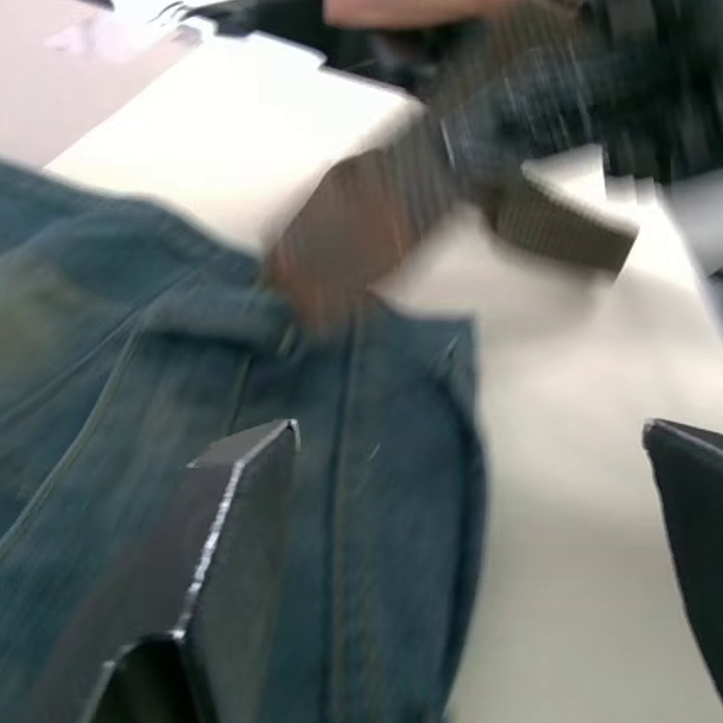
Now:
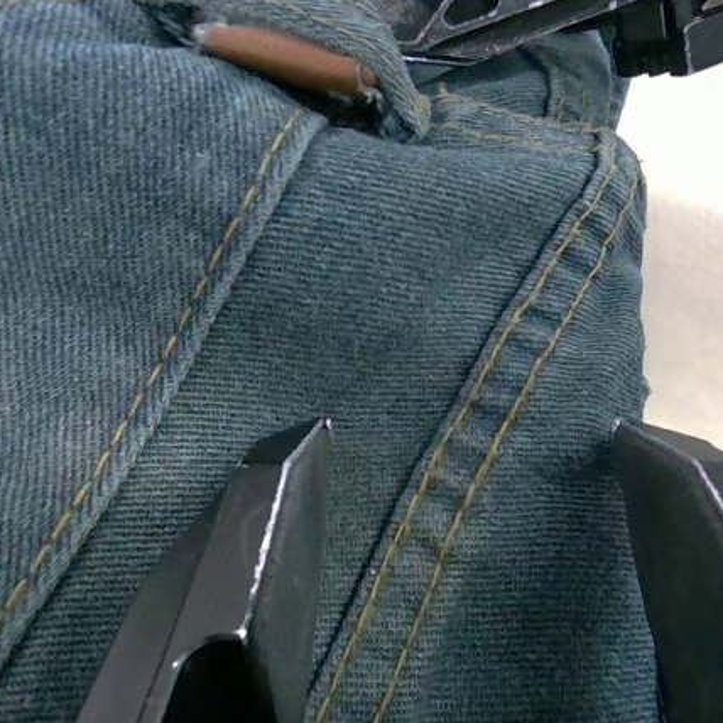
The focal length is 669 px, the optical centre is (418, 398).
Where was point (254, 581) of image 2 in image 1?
on the gripper
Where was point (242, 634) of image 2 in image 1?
on the gripper
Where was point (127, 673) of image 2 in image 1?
on the gripper
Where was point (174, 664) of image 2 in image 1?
on the gripper
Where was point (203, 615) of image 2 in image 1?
on the gripper
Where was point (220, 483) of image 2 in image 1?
on the gripper
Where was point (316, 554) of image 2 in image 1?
on the gripper
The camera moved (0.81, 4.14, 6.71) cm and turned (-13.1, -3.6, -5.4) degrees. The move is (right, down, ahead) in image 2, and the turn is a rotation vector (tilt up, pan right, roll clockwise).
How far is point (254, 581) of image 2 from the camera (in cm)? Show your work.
In image 1: it moves with the camera, so can't triangulate
Depth ≈ 6.2 cm
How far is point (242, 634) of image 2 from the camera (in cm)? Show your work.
In image 1: it moves with the camera, so can't triangulate
Depth ≈ 5.8 cm
